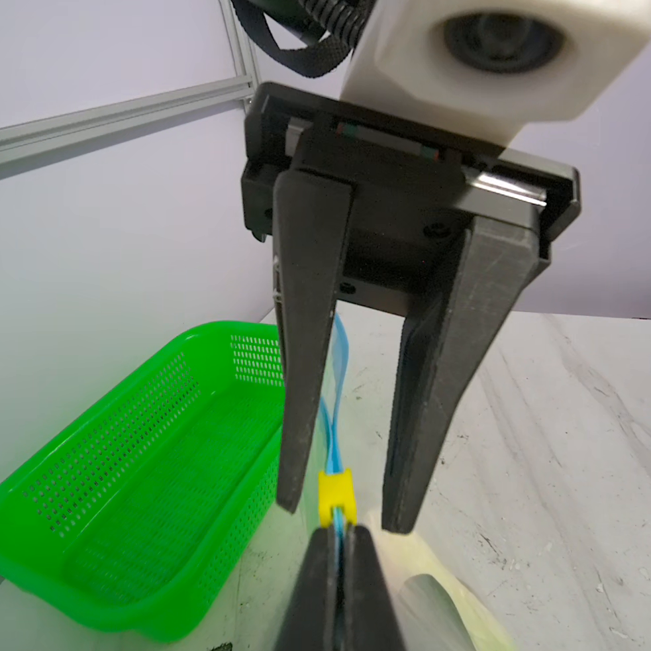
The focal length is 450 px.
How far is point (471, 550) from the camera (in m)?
0.421
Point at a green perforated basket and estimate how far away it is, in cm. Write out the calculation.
Pixel: (122, 520)
Opposite edges: (62, 610), (233, 323)
Apparent size = √((233 - 62)² + (610 - 323)²) = 334 px
True size ≈ 38.2 cm
Distance from the camera = focal length · true size / apparent size = 450 · 38.2 / 334 = 51.5 cm
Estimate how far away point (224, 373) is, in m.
0.682
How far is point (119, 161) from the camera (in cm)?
60.4
